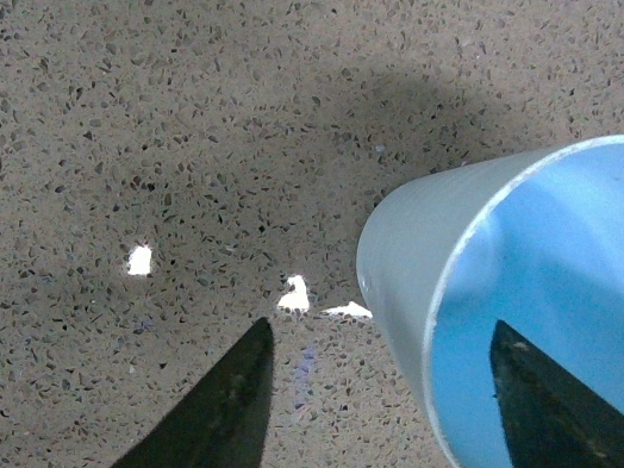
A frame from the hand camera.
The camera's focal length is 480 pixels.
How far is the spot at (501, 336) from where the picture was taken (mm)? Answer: About 91 millimeters
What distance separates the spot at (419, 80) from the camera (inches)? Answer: About 6.4 inches
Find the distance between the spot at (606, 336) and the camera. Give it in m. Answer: About 0.124 meters
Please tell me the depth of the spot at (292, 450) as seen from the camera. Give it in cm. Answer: About 17.0 centimeters
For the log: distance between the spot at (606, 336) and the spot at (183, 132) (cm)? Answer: About 13.6 centimeters
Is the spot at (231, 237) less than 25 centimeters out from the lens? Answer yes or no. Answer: Yes
